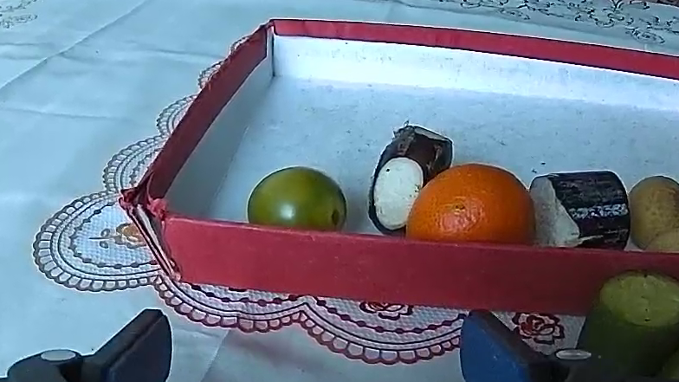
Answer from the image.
From where this photo was taken, how far away is the orange @ (x=470, y=201)? No need to be exact. Say it as you would aloud.

twenty centimetres

Along its longest axis, how long is the orange @ (x=470, y=201)? No need to be exact. Say it as you would aloud.

four centimetres

